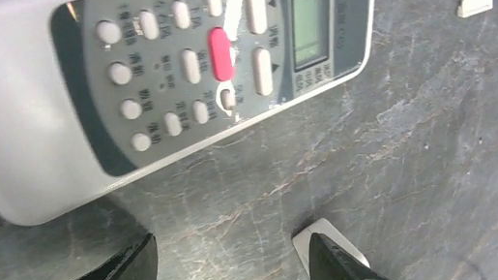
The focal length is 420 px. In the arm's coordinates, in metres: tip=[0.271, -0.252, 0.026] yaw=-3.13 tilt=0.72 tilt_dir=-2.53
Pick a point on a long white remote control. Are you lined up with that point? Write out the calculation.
Long white remote control: at (89, 70)
Spot straight below the gripper: (203, 221)
Offset right in the image ~ -0.040 m
Offset up in the image ~ 0.066 m
Image right, in the arm's axes = (cos(yaw), sin(yaw)) = (cos(-3.13), sin(-3.13)) = (-1.000, -0.012)
Image up, in the arm's axes = (-sin(yaw), cos(yaw)) = (0.012, -1.000)
Move = offset right * image right + offset up * image up = -0.040 * (-1.000, -0.012) + 0.066 * (0.012, -1.000) = (0.041, -0.066) m
Goal = tip + move = (0.271, -0.252) + (0.041, -0.066) = (0.312, -0.318) m
Distance to move = sqrt(0.041**2 + (-0.066)**2) = 0.078 m
Lined up (within 0.02 m)? 0.078 >= 0.02, so no
